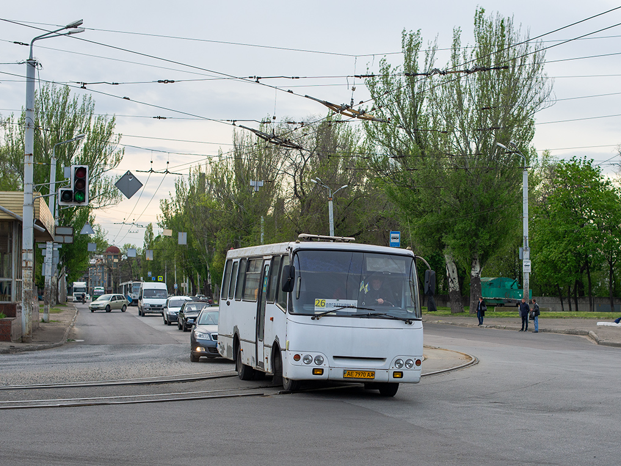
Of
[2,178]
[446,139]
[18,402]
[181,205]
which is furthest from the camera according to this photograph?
[181,205]

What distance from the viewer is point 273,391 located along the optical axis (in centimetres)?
1225

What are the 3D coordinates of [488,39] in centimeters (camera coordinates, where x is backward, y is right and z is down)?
(-4449, 1061, -1152)

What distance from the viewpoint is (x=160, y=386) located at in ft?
42.6

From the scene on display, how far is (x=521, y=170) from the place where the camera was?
45069 mm

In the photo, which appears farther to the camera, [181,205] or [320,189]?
[181,205]

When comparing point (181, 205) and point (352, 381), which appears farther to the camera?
point (181, 205)

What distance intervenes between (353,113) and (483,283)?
185ft

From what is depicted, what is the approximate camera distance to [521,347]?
79.0 ft

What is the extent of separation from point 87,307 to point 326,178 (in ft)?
136

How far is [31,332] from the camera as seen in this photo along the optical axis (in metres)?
24.7

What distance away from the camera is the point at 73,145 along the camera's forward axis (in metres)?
52.6

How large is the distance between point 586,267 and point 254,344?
56040 millimetres

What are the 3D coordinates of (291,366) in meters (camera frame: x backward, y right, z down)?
(-11.23, -0.28, 2.00)

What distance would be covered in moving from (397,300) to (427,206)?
35324 millimetres

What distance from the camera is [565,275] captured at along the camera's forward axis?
64.4 metres

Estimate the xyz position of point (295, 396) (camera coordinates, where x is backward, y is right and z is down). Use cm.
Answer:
(-1184, -24, 258)

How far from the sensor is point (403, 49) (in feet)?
157

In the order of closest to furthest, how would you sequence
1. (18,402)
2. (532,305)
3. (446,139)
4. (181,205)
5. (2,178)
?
(18,402) < (532,305) < (446,139) < (2,178) < (181,205)

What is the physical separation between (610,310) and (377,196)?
98.7ft

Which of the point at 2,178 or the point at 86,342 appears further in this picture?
the point at 2,178

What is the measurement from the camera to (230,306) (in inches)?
601

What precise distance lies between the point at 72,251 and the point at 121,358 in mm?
44773
